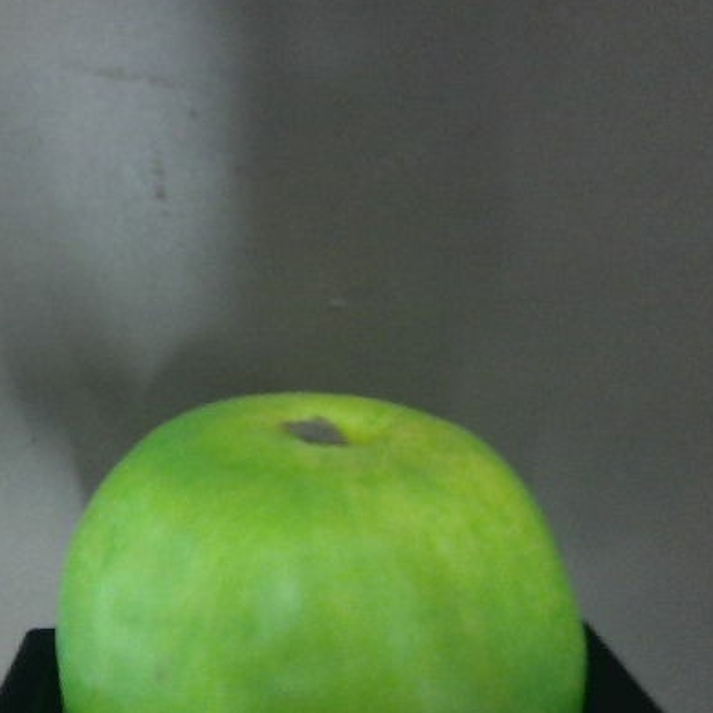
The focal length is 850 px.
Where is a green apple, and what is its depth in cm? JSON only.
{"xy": [323, 600], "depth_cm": 11.3}
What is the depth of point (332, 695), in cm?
10.9
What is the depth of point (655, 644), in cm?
17.9
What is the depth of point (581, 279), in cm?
15.3
